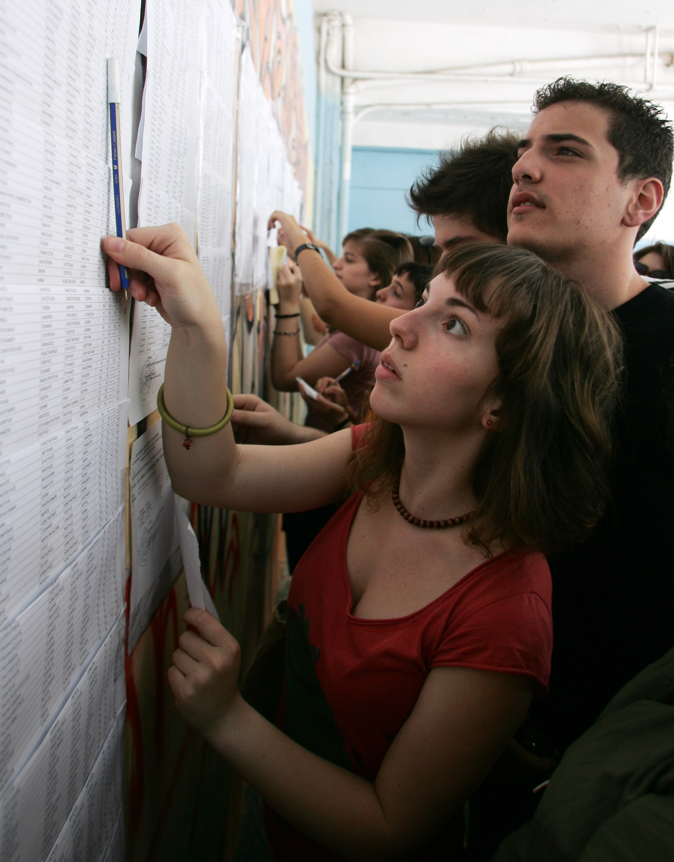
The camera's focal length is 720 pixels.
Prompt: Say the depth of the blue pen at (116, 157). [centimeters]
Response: 47.3

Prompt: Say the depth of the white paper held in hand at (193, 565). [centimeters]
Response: 62.5

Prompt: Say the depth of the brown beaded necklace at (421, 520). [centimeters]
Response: 70.7

